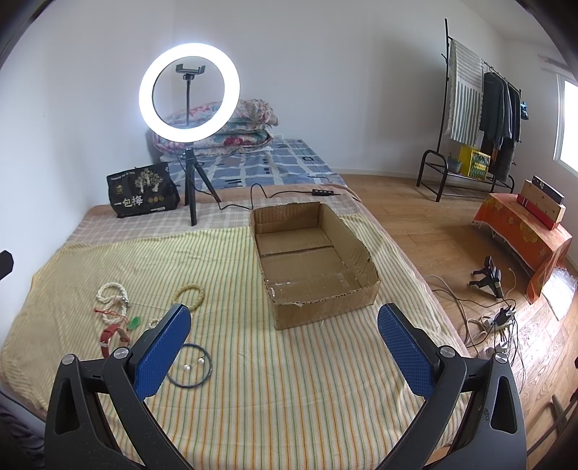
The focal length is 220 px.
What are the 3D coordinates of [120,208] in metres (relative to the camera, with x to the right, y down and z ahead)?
(-0.524, -0.102, 0.568)

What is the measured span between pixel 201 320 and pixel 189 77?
20.12 inches

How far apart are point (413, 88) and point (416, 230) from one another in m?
1.40

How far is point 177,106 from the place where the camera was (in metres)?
1.35

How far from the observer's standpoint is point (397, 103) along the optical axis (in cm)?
150.8

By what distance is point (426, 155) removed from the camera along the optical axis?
1.54 meters

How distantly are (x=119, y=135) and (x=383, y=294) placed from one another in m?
1.20

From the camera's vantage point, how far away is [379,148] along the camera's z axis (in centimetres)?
176.7

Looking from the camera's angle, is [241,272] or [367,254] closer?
[367,254]

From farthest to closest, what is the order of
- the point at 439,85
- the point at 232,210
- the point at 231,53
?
the point at 439,85 → the point at 231,53 → the point at 232,210

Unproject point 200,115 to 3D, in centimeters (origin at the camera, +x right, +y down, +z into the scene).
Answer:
(-46.5, -69.1, 103.4)

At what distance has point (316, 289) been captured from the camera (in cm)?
36.0

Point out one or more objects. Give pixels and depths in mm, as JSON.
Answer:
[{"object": "empty cardboard box", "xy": [325, 307], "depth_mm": 286}, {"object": "striped blanket", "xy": [289, 379], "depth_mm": 242}]

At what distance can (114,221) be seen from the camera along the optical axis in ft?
1.84

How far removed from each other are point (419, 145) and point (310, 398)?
90.11 inches

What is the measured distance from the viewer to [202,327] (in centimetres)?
30.2

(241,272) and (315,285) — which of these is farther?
(241,272)

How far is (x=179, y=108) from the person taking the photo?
136.6cm
